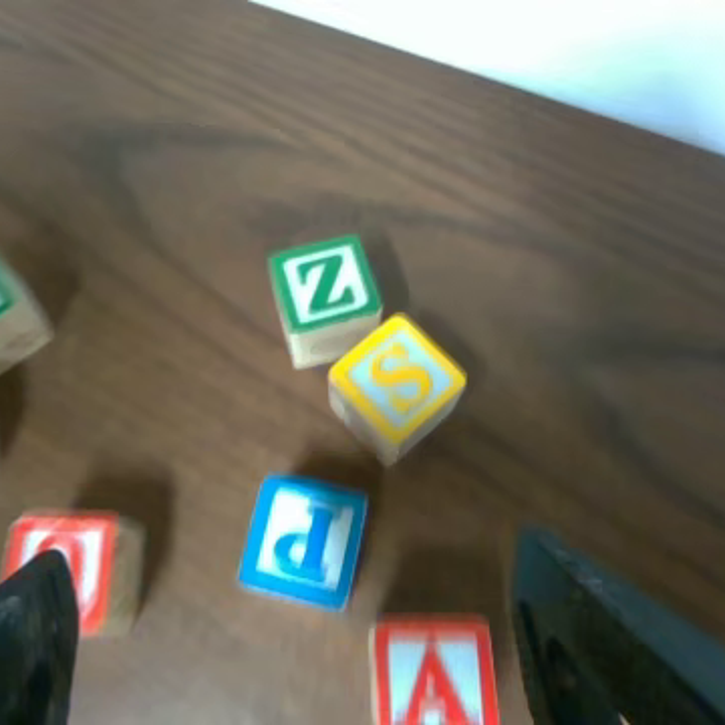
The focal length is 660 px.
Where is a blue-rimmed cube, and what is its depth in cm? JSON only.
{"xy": [309, 514], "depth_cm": 18.0}
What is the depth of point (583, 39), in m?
0.26
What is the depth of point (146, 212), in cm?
25.9
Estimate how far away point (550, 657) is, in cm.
8.3
